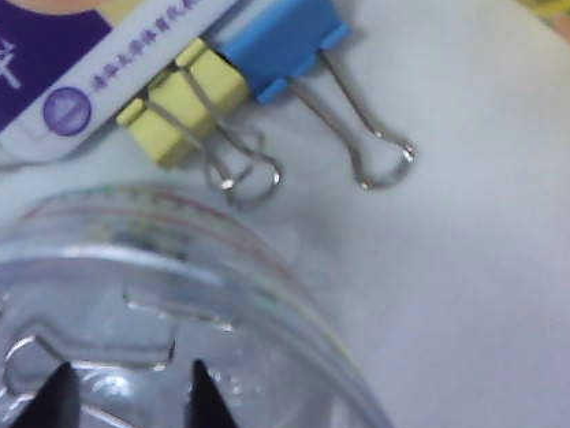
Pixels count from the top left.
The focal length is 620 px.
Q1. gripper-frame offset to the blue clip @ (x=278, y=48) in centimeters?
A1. 2.5 to the right / 2.6 up / 6.2 forward

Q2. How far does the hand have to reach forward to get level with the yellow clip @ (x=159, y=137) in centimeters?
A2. 5.1

